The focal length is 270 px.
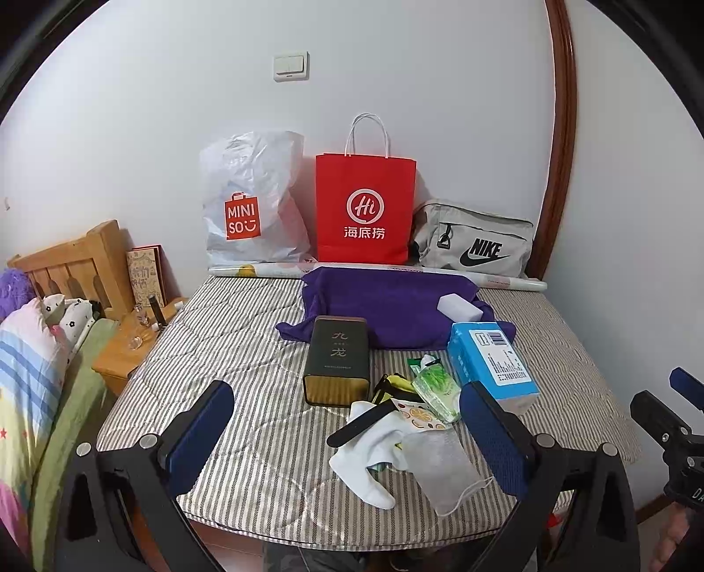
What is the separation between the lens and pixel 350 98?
1.747 feet

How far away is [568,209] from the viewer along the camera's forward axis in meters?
0.590

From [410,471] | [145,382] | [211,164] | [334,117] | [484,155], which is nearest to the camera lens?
[410,471]

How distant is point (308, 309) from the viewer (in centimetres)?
48.3

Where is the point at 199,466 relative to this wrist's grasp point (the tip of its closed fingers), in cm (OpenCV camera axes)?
(-5.0, 2.0, -6.1)

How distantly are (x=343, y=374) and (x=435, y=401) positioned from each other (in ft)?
0.374

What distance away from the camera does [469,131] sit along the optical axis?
1.871 feet

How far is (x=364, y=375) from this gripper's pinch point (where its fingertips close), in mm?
185

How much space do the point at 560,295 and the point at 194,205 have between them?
3.818 ft

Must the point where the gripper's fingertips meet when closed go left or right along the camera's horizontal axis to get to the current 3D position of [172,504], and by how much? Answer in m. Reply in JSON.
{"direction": "left", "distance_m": 0.043}

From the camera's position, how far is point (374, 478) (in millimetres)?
257

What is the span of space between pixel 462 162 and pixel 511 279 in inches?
13.52

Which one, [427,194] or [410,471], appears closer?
[410,471]

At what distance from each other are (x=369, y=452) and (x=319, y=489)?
0.070m

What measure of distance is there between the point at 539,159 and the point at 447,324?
643 mm

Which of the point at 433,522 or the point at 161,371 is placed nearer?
the point at 433,522

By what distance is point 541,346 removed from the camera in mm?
444

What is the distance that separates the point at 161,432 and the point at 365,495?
0.273 m

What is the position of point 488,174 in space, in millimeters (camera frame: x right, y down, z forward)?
(402, -375, 637)

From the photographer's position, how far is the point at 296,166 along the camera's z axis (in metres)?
0.543

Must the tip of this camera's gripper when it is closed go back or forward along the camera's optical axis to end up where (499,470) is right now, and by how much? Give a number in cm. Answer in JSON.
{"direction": "back", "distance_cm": 6.3}

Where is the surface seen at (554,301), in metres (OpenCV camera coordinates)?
(0.672, -0.013, 0.694)

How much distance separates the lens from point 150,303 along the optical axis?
65.0 centimetres

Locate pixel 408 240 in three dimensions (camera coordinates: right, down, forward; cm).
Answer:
(14.8, -16.0, 64.1)

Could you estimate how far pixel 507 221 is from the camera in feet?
1.979

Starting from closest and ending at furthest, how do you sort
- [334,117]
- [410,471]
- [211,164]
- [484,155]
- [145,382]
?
[410,471] < [145,382] < [211,164] < [334,117] < [484,155]
